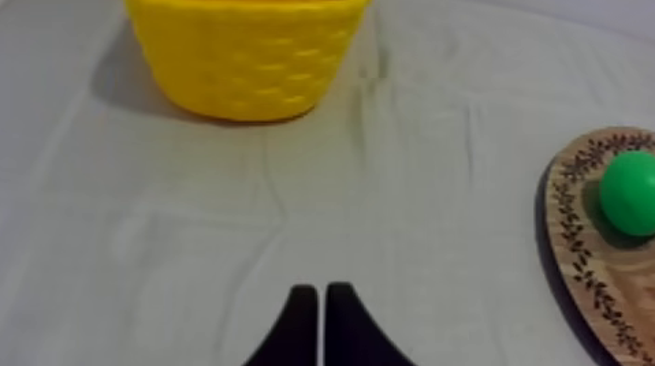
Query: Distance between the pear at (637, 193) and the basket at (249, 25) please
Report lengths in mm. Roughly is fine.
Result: approx. 311 mm
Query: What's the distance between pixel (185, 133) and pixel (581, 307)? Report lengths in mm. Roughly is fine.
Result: approx. 330 mm
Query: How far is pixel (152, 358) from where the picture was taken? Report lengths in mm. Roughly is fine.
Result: approx. 283 mm
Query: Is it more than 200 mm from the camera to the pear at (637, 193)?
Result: yes
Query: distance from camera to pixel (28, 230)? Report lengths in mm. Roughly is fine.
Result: approx. 337 mm
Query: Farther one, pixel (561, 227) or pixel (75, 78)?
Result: pixel (75, 78)
